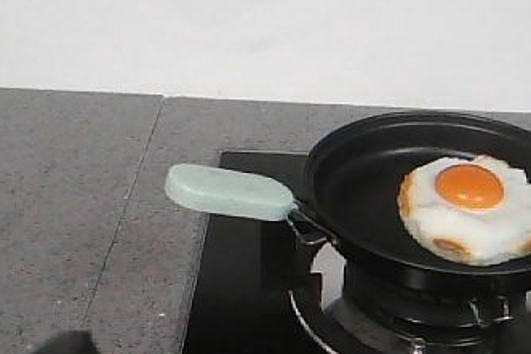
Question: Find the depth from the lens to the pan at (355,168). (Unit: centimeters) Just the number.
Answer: 47.9

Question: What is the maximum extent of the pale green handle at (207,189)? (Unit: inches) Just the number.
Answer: 2.5

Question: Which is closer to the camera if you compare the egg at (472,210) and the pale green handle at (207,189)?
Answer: pale green handle

